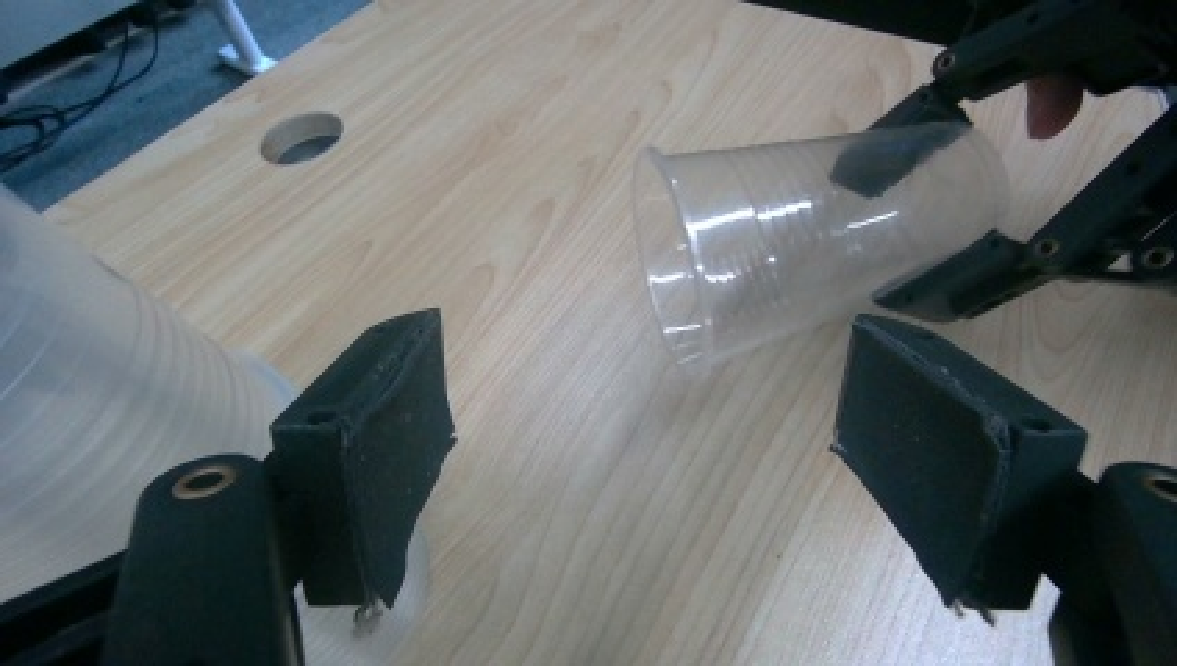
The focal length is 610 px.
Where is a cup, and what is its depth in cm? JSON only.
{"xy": [781, 226], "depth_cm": 16.9}
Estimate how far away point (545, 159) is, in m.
0.325
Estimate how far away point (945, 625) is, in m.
0.180
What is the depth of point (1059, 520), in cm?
6.9
